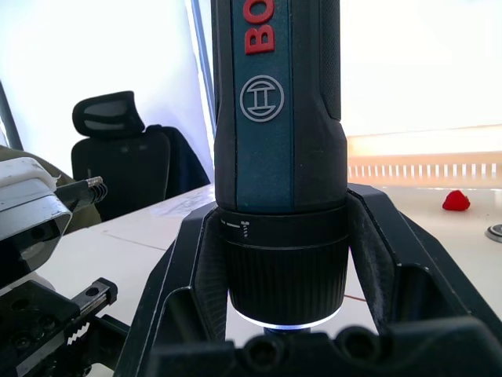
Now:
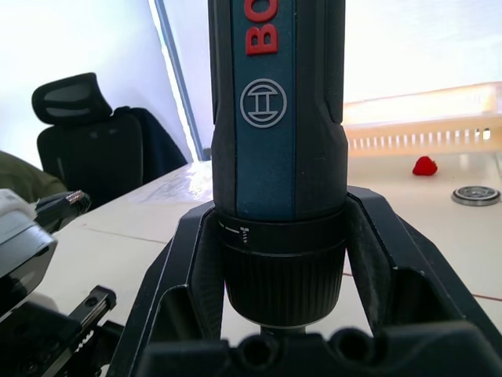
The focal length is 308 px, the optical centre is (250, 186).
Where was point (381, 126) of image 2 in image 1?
[411, 155]
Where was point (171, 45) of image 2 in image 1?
[206, 70]
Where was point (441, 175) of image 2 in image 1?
[474, 212]
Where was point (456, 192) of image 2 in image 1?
[490, 228]
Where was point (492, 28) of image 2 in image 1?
out of view
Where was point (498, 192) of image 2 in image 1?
out of view
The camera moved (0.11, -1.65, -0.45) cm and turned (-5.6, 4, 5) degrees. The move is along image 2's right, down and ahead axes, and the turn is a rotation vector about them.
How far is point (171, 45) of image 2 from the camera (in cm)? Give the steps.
In image 1: (206, 70)
Lens distortion: small
Corrected for the turn = (206, 70) rotated by (5.6, -4, -5) degrees = (169, 38)
Parallax in y = 38 − 45 = -7 px, too small to triangulate
Estimated depth ≈ 92.1 cm
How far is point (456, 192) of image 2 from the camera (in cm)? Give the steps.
In image 1: (490, 228)
Lens distortion: too large to triangulate
Estimated depth ≈ 37.1 cm
